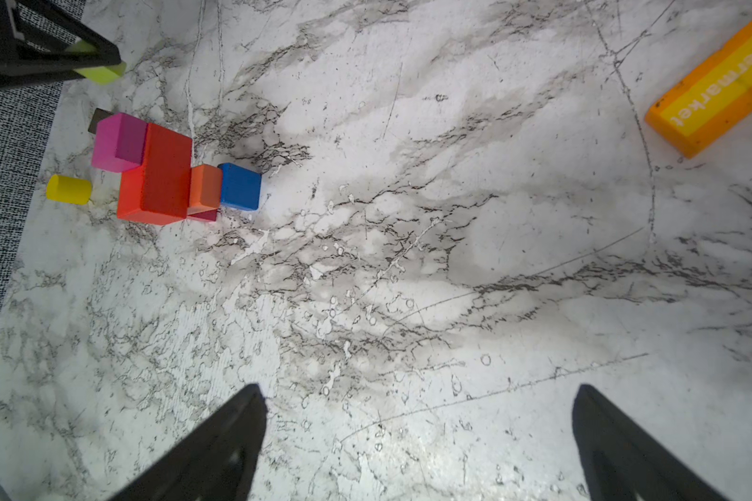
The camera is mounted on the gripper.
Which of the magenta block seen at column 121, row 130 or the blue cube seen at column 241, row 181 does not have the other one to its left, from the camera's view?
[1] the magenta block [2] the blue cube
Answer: [1]
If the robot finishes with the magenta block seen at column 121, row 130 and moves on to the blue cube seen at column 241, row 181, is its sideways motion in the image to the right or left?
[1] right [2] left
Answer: [1]
